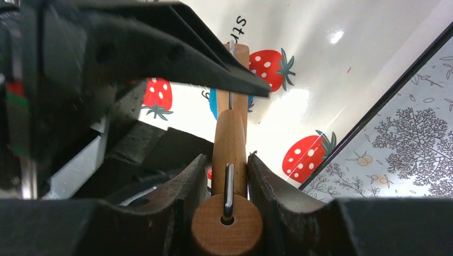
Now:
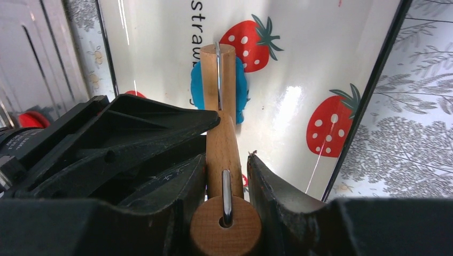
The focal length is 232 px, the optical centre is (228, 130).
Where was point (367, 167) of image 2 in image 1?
[420, 167]
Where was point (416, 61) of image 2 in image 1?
out of view
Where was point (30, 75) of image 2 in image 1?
out of view
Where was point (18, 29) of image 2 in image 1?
out of view
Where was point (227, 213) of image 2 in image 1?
moved
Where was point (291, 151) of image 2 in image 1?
[352, 124]
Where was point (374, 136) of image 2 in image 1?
[449, 137]
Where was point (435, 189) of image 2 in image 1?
out of view
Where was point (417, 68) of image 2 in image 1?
out of view
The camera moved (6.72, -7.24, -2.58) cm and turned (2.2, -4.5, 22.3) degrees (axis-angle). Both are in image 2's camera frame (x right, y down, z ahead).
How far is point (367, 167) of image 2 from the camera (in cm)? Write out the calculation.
Match in image 1: (420, 167)
Lens distortion: small
Corrected for the turn = (420, 167) rotated by (-2.2, 4.5, -22.3) degrees = (454, 94)
Parallax in x = 454 - 367 = 87 px
Pixels from centre = 454 - 228 = 226 px
Depth = (focal length × move right - pixels from centre × move ahead) / parallax = (232 × 6.72 - 226 × (-2.58)) / 87 = (1559.04 - (-583.08)) / 87 = 2142.12 / 87 = 24.6 cm
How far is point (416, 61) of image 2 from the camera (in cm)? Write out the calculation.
Match in image 1: out of view, so can't triangulate
Estimated depth ≈ 18.1 cm
